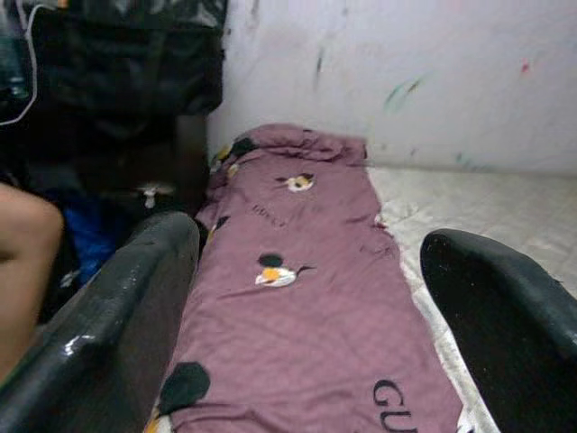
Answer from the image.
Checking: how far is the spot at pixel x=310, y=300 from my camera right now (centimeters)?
69.2
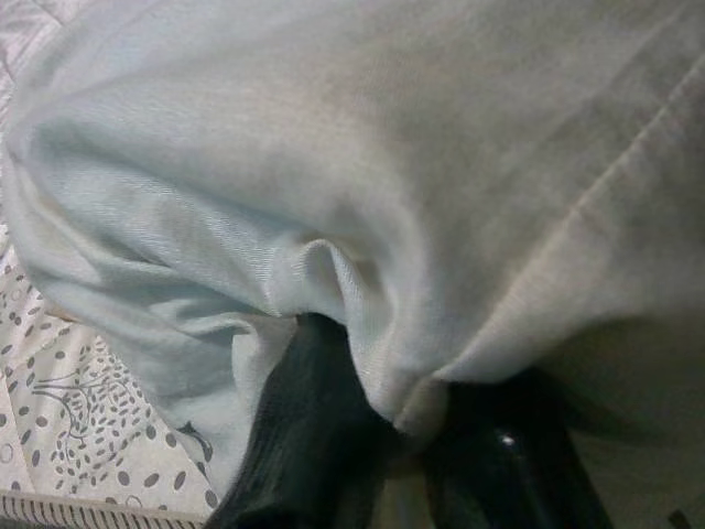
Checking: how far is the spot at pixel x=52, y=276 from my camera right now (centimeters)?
13.8
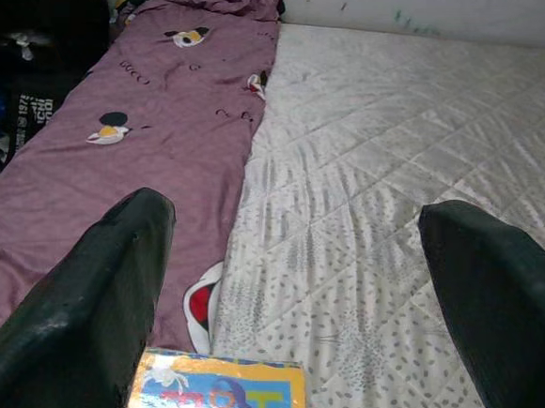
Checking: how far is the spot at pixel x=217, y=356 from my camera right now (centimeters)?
45.2
